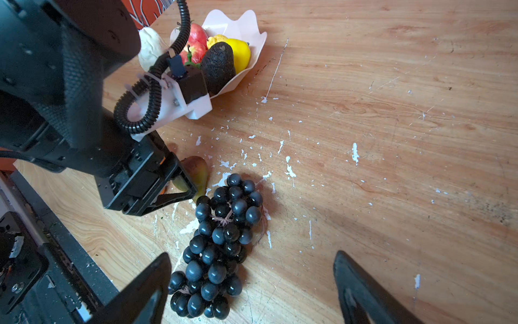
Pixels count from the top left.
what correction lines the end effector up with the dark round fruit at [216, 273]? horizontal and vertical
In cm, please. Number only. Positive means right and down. -3.7, 8.8
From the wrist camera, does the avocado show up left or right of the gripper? left
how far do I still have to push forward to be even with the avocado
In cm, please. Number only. 24.3
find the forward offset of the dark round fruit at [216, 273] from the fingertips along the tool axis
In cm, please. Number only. 5.0
